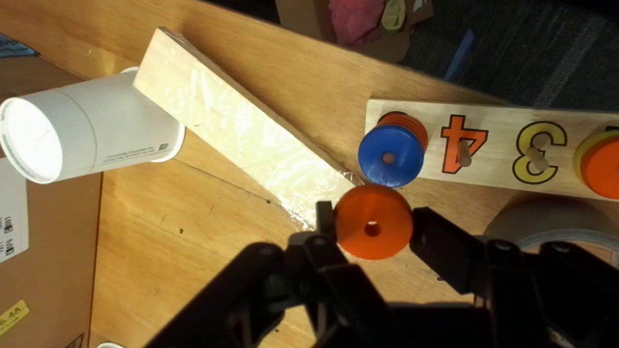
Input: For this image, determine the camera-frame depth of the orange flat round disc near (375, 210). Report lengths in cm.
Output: 15.4cm
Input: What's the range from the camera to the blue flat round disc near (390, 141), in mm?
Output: 201mm
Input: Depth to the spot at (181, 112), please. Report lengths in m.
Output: 0.280m
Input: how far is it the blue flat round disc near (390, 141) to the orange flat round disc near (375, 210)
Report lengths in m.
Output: 0.061m
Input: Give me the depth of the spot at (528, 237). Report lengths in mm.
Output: 209mm
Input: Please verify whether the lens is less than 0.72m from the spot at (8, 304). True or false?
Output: true
